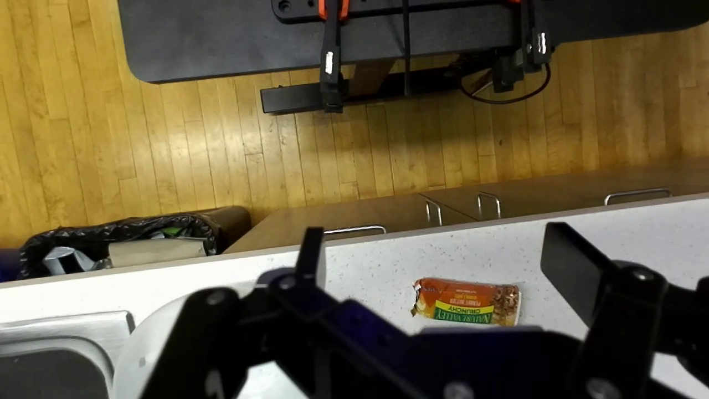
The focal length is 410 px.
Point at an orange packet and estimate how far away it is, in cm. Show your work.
Location: (454, 301)
Edge pixels: (416, 297), (520, 306)
Span in the image = √((520 - 416)² + (306 - 297)²) = 104 px
Real span ≈ 12.2 cm
Depth = focal length · real span / span in the image = 410 · 12.2 / 104 = 48.1 cm
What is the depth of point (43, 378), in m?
0.464
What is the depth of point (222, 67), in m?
0.408
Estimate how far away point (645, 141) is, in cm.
138.4
